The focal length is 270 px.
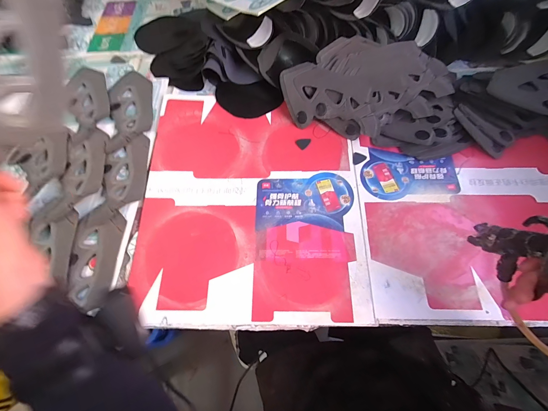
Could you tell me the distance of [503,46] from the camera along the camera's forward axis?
2.010 feet

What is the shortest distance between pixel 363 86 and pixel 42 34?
489mm

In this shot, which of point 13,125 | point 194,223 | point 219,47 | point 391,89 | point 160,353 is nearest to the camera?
point 13,125

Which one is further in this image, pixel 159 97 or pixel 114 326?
pixel 159 97

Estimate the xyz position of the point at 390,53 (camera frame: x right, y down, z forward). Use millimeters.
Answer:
(229, -299, 537)

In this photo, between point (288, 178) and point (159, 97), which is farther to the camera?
point (159, 97)

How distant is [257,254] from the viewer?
1.491 ft

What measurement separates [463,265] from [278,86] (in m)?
0.472

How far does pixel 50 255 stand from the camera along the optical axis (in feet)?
1.509

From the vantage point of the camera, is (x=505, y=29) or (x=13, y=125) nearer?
(x=13, y=125)

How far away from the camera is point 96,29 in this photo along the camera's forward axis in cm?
74.3

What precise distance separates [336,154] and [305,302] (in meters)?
0.289

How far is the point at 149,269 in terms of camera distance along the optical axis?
0.452m

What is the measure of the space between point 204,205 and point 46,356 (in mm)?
304

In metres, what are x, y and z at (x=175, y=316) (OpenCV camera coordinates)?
(-0.152, 0.172, 0.421)

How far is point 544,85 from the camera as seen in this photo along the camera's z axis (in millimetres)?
523

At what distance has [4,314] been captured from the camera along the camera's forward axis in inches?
8.37

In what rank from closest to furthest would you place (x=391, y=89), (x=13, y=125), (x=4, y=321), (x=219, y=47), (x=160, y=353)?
(x=4, y=321)
(x=13, y=125)
(x=391, y=89)
(x=219, y=47)
(x=160, y=353)

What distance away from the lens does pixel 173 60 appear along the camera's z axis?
0.654 metres

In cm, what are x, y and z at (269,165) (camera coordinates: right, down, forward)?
(-0.8, -7.7, 52.9)

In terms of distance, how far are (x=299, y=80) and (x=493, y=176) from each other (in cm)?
41.4

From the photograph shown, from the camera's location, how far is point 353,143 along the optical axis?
0.555m

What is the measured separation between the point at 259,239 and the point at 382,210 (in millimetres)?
222
